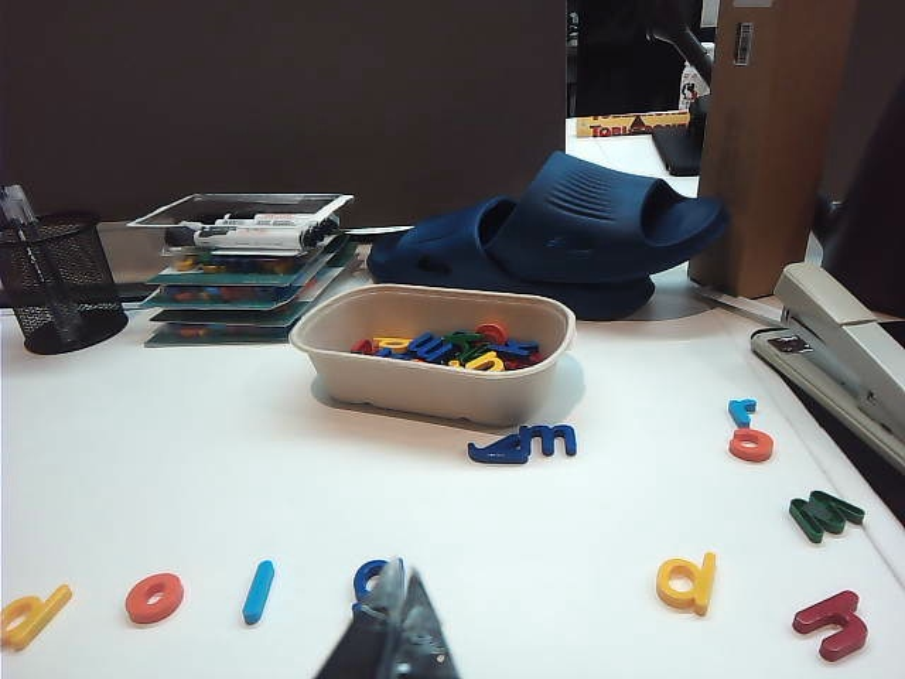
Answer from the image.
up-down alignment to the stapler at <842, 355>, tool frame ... down: 0.129 m
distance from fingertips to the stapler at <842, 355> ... 0.374 m
